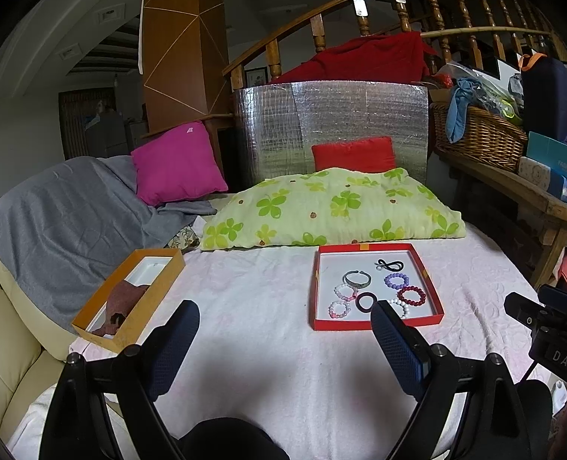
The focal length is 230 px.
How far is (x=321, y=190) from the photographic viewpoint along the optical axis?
29.31 inches

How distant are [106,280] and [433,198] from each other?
3.696ft

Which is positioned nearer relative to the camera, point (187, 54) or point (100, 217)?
point (100, 217)

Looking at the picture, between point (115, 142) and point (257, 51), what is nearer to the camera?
point (257, 51)

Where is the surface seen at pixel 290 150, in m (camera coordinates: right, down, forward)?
(0.035, -0.427, 1.178)

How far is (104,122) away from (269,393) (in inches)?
182.63

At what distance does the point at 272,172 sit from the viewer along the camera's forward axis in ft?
4.122

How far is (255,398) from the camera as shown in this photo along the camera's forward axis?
0.971ft

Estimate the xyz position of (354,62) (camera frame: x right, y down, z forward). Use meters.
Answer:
(0.352, -0.843, 0.887)

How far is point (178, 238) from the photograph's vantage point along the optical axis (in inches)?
28.77

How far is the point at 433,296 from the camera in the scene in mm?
409

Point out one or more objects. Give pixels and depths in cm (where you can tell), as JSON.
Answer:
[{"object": "orange box", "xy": [148, 301], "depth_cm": 47.4}, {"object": "brown cloth", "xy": [124, 302], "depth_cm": 43.3}, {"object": "grey blanket", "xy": [59, 222]}]

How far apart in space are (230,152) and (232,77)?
45.5 centimetres

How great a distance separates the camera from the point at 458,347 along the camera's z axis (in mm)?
298

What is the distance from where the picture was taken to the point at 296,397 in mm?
294

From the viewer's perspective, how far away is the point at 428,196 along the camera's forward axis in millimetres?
730

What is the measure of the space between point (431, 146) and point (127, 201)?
143.3 cm

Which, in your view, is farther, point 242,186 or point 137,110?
point 137,110
